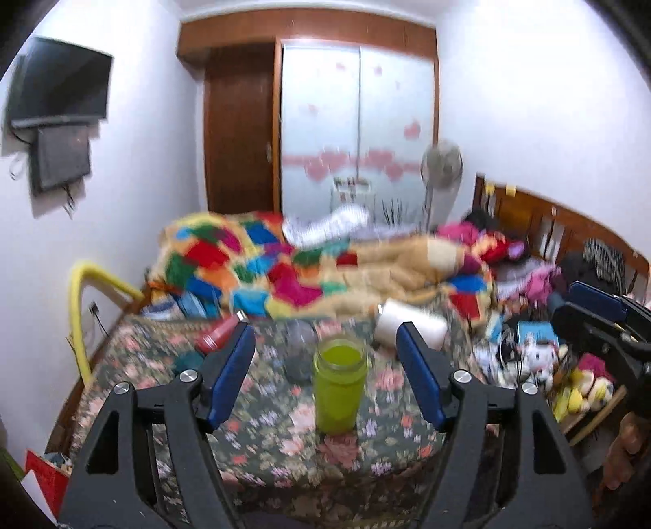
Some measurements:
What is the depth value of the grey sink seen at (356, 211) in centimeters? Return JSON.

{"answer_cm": null}

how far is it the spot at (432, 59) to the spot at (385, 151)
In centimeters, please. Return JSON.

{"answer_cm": 121.4}

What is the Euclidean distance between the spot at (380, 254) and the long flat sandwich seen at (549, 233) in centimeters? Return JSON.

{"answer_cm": null}

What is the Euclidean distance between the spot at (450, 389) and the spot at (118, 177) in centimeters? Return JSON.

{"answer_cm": 189.2}

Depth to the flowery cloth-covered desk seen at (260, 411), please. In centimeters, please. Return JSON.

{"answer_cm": 35.2}

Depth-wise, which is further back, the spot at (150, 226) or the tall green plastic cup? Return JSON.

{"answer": "spot at (150, 226)"}

